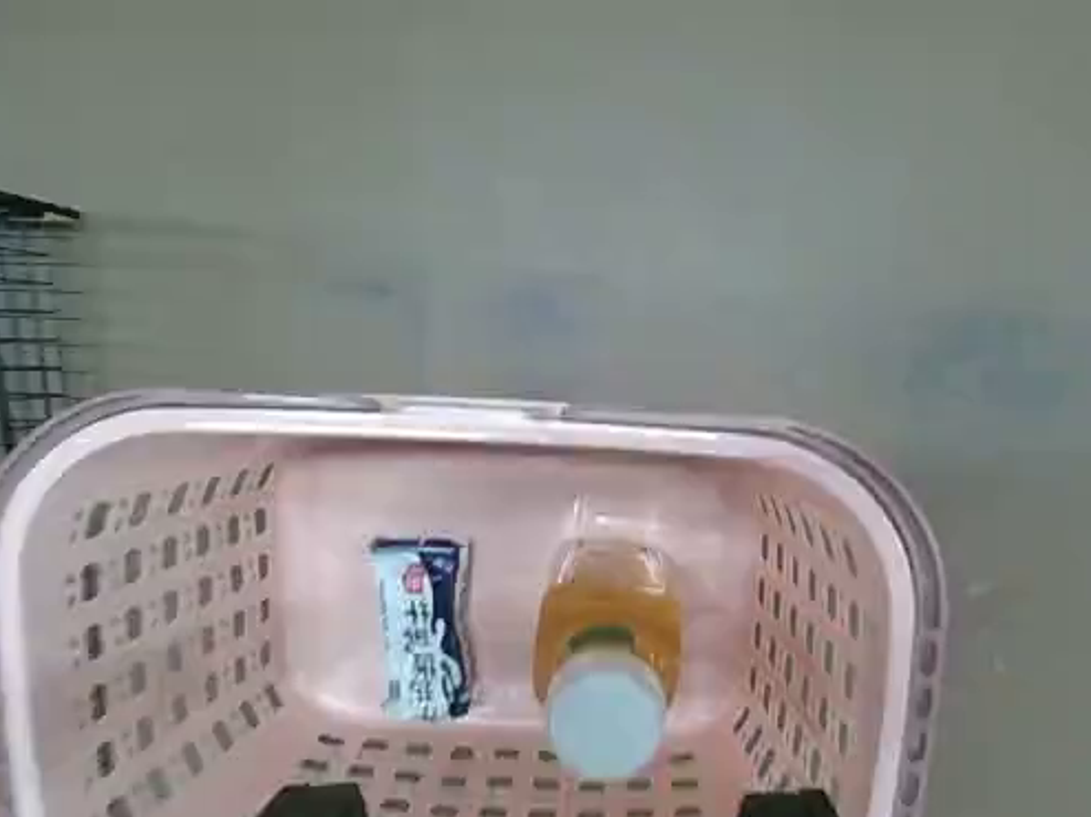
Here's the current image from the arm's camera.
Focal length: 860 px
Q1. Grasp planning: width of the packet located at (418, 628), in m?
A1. 0.040 m.

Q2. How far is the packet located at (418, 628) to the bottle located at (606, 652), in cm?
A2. 15.7 cm.

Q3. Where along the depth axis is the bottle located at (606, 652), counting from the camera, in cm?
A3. 28.8 cm.

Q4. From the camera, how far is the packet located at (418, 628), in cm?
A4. 41.5 cm.

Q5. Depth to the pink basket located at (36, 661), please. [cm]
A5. 26.8 cm.

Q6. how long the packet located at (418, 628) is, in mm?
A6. 89 mm.

